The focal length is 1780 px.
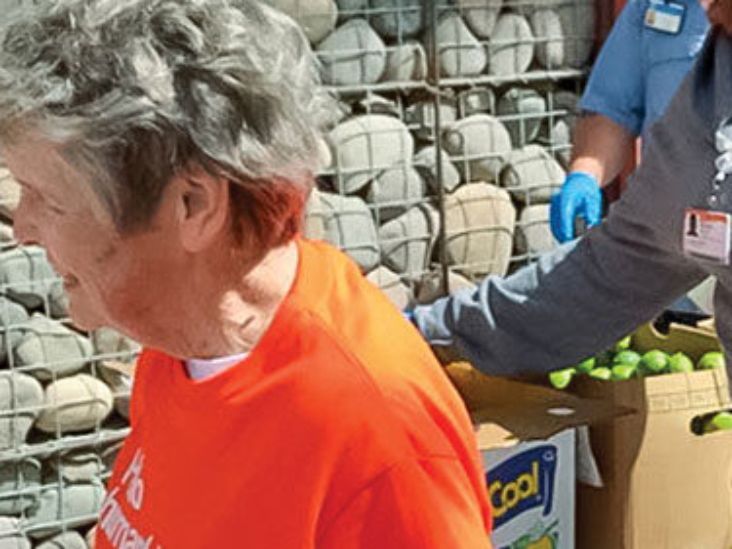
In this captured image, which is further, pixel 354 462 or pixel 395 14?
pixel 395 14

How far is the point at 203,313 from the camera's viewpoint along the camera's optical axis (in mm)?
1413

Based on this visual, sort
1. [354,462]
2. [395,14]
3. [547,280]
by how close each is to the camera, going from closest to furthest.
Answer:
1. [354,462]
2. [547,280]
3. [395,14]

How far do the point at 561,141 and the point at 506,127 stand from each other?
0.52ft

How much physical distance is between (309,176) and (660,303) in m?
0.96

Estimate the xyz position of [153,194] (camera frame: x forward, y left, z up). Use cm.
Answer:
(136, 15, 6)

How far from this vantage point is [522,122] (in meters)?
4.14

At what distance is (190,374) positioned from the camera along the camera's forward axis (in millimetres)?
1468

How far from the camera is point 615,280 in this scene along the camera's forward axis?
88.9 inches

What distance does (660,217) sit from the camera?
2.15 meters

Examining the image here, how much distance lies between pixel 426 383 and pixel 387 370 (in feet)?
0.14

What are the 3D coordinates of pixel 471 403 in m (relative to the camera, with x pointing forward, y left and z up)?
(2.49, -0.15, -0.18)

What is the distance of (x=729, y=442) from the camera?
2.54 meters

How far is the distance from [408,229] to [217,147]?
2.67 metres

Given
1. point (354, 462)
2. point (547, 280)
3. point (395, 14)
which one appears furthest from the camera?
point (395, 14)

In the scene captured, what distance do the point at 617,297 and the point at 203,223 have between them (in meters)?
1.00

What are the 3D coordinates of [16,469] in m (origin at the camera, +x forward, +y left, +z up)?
(3.70, 0.68, -0.39)

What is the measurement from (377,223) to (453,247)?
21 cm

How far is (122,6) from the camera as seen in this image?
4.52ft

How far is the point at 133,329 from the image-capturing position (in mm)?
1429

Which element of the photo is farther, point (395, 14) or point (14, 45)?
point (395, 14)

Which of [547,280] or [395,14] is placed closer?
[547,280]

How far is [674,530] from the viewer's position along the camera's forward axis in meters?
2.57
